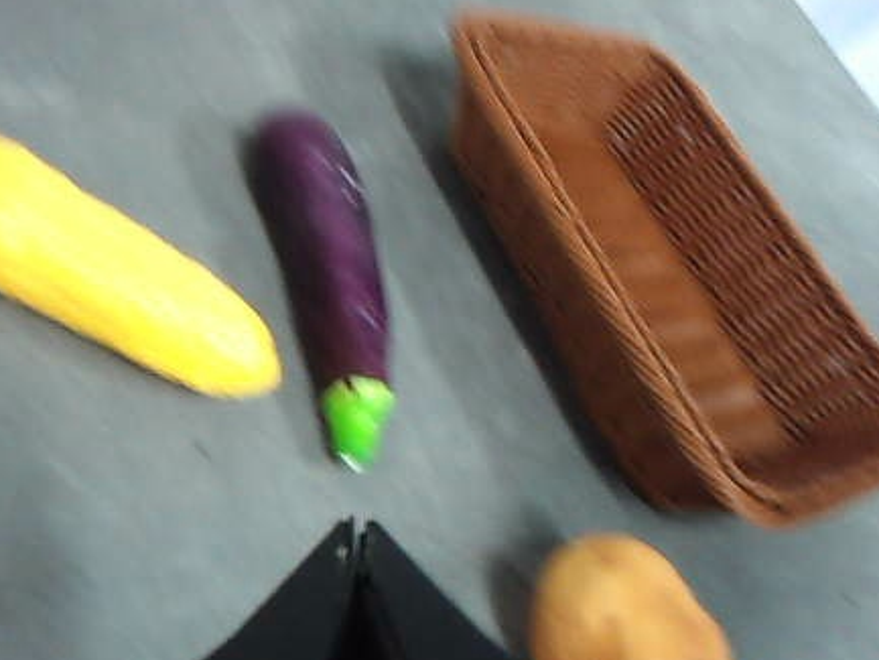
**Question:** Suppose the tan potato at (628,640) and the eggplant at (307,183) trade spots. Would the tan potato at (628,640) then be the one farther left in the image?
A. yes B. no
**Answer:** A. yes

**Question:** Going by the picture, should the basket at (731,376) be shifted right or left to make it less off-centre?
A. left B. right
**Answer:** A. left

**Question:** If this photo were rotated 90 degrees counterclockwise, would the tan potato at (628,640) be below or above the eggplant at (307,183)?
A. below B. above
**Answer:** B. above

**Question:** Discarding the one that sits lower in the picture, which of the eggplant at (307,183) or the tan potato at (628,640) is kept?
A. the tan potato B. the eggplant
**Answer:** B. the eggplant

